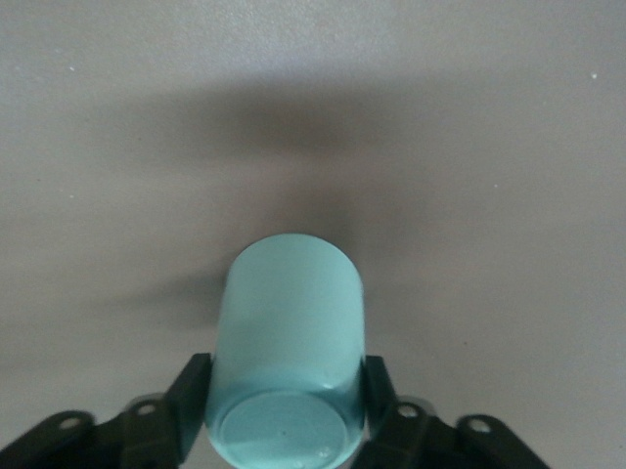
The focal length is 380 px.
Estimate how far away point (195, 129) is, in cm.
16.5
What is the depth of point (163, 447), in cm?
9.2
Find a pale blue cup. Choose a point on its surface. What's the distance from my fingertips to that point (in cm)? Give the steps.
Where the fingertips would meet: pixel (290, 373), depth ≈ 16.4 cm
Pale blue cup: pixel (286, 405), depth ≈ 12.2 cm
Ahead = object depth − fingertip depth = 12.2 − 16.4 = -4.2 cm
Right of the fingertips ≈ 0.1 cm
Down from the fingertips ≈ -0.5 cm
Distance = √(ahead² + right² + down²) = √((-4.2)² + 0.1² + (-0.5)²) = 4.2 cm
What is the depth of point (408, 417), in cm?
10.9
